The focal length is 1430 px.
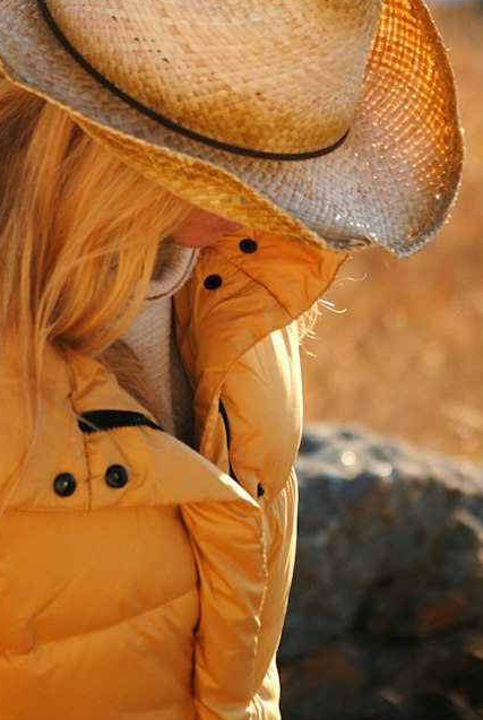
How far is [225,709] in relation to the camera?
1658 mm

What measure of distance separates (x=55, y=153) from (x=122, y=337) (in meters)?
0.30

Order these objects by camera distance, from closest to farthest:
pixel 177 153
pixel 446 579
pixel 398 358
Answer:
1. pixel 177 153
2. pixel 446 579
3. pixel 398 358

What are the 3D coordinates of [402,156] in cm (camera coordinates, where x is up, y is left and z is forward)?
(25, -20, 175)

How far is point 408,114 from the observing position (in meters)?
1.78

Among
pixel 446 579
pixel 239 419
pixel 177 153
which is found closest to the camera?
pixel 177 153

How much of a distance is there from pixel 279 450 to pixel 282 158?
40 cm

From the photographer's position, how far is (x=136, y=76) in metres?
1.41

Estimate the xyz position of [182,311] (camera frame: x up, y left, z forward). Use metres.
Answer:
(0.06, 0.08, 1.83)

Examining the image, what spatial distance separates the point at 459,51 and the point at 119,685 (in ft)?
24.6

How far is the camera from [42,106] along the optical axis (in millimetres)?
1496

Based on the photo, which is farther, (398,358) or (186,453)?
(398,358)

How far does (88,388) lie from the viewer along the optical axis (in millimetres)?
1505

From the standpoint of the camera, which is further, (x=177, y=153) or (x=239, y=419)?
(x=239, y=419)

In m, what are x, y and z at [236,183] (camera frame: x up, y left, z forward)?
(0.17, 0.00, 1.41)

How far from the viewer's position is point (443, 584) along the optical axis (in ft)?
9.57

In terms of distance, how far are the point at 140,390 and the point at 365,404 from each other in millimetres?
2646

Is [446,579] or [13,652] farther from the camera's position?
[446,579]

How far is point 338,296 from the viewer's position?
218 inches

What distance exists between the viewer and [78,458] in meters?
1.47

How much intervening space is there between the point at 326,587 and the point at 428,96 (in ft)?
4.16

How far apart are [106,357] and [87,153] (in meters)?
0.28

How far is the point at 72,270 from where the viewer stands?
150 centimetres
